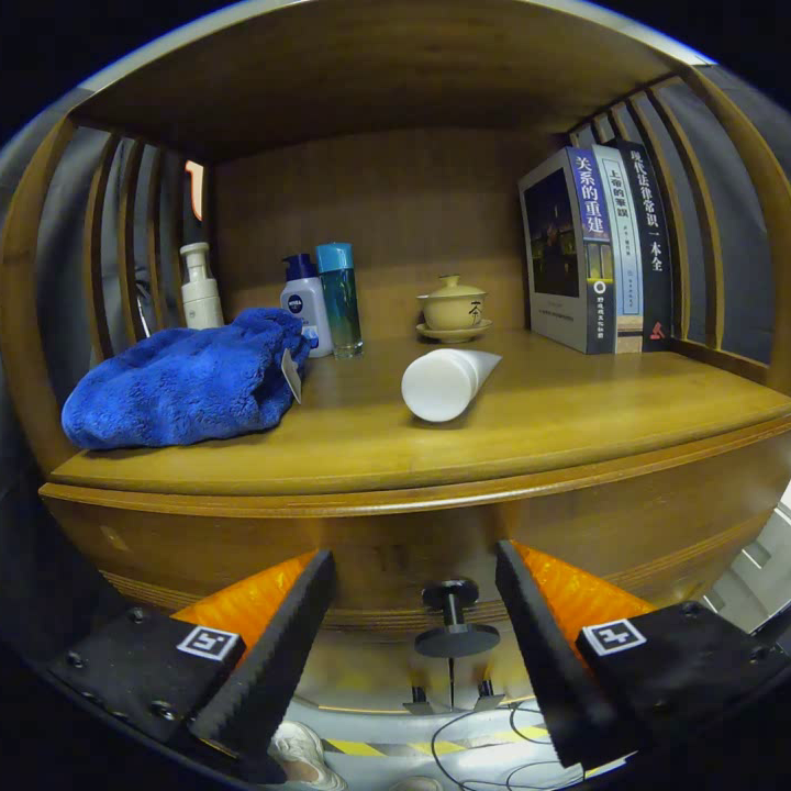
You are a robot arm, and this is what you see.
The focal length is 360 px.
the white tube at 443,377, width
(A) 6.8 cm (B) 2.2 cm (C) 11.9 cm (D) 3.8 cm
(D)
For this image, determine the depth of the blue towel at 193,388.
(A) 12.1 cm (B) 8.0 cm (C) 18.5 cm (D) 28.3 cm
(C)
